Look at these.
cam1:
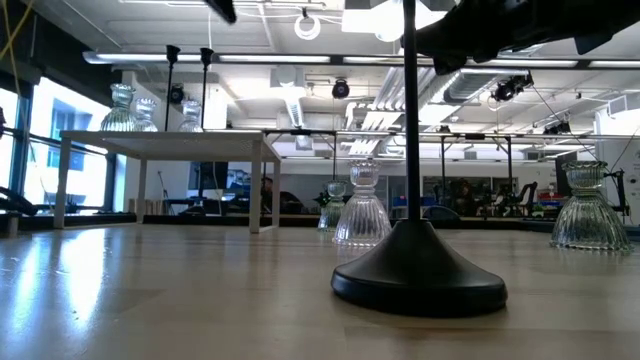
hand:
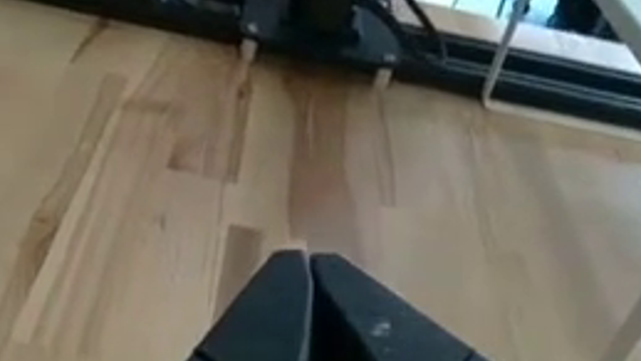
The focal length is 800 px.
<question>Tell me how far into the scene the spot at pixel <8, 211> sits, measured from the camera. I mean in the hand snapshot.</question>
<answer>Maybe 0.411 metres.</answer>
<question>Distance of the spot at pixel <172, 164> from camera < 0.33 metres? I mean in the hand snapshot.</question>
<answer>no</answer>
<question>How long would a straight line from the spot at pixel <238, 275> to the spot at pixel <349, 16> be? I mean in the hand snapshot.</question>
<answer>Just about 0.283 metres.</answer>
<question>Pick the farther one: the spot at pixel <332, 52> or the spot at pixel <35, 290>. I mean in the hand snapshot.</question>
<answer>The spot at pixel <332, 52> is further.</answer>
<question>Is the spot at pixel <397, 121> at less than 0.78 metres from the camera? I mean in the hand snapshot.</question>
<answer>yes</answer>
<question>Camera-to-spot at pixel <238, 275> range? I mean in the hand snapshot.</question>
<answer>I'd estimate 0.418 metres.</answer>
